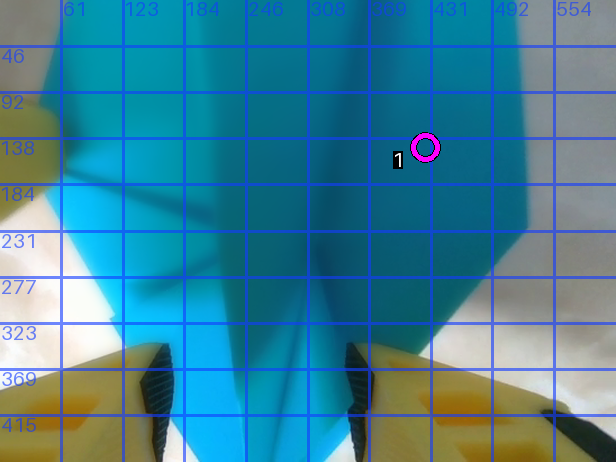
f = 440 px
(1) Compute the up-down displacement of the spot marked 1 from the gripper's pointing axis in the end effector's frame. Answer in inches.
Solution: It's 1.5 inches up.
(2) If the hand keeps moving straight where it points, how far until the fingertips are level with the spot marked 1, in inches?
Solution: That'd be 1.1 inches.
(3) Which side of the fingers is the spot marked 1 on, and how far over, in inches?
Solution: Looks like 1.5 inches to the right.
